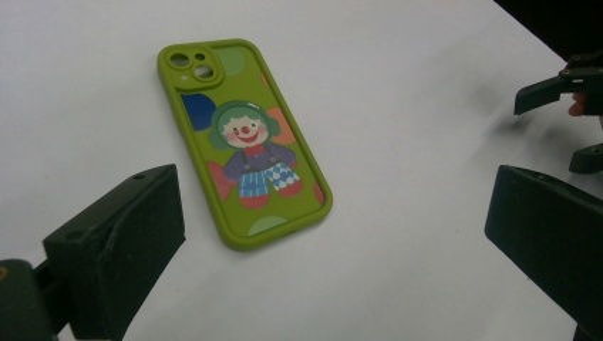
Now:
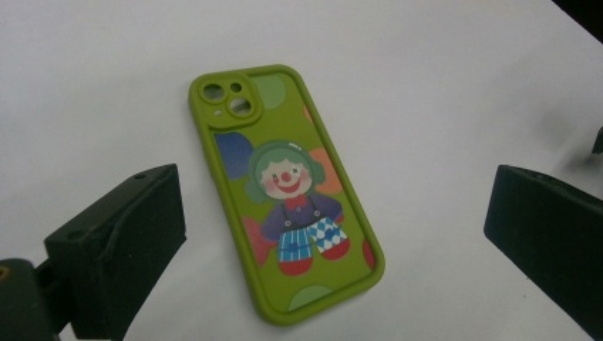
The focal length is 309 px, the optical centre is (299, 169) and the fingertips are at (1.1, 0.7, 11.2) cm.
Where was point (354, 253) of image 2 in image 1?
[306, 191]
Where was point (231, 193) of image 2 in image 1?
[196, 142]
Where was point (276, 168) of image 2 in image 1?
[237, 123]
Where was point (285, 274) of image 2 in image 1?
[245, 207]
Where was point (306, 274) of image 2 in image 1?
[264, 207]
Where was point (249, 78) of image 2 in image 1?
[212, 50]
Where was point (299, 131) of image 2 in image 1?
[257, 93]
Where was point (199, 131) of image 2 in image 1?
[168, 92]
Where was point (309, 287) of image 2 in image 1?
[266, 217]
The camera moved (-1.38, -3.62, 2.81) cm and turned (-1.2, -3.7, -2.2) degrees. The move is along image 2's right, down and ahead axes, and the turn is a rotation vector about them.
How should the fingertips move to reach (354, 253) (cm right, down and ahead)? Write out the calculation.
Same point in image 1: (306, 191)
Lens distortion: small
With the camera's turn undone = (306, 191) rotated by (1.2, 3.7, 2.2) degrees = (325, 185)
Disparity in y = 185 - 253 = -68 px
Pixels from centre = 185 - 169 = 16 px
Depth = (focal length · move down - pixels from centre · move ahead) / disparity = (309 · (-3.62) - 16 · 2.81) / (-68) = (-1118.58 - 44.96) / (-68) = -1163.54 / (-68) = 17.1 cm
Right of the camera = (x - centre x) · depth / focal length = (354 - 299) · 17.1 / 309 = 3.0 cm
Down from the camera = (y - centre y) · depth / focal length = (253 - 169) · 17.1 / 309 = 4.6 cm
From the fingertips = (right, down, depth) - fingertips = (3.0, 4.6, 17.1) - (1.1, 0.7, 11.2) = (1.9, 3.9, 5.9) cm
Between the fingers? no
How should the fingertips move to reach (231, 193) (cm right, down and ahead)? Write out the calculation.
Same point in image 1: (196, 142)
Lens distortion: small
With the camera's turn undone = (196, 142) rotated by (1.2, 3.7, 2.2) degrees = (219, 133)
Disparity in y = 133 - 193 = -60 px
Pixels from centre = 133 - 169 = -36 px
Depth = (focal length · move down - pixels from centre · move ahead) / disparity = (309 · (-3.62) - (-36) · 2.81) / (-60) = (-1118.58 - (-101.16)) / (-60) = -1017.42 / (-60) = 17.0 cm
Right of the camera = (x - centre x) · depth / focal length = (231 - 299) · 17.0 / 309 = -3.7 cm
Down from the camera = (y - centre y) · depth / focal length = (193 - 169) · 17.0 / 309 = 1.3 cm
From the fingertips = (right, down, depth) - fingertips = (-3.7, 1.3, 17.0) - (1.1, 0.7, 11.2) = (-4.8, 0.6, 5.8) cm
Between the fingers? no
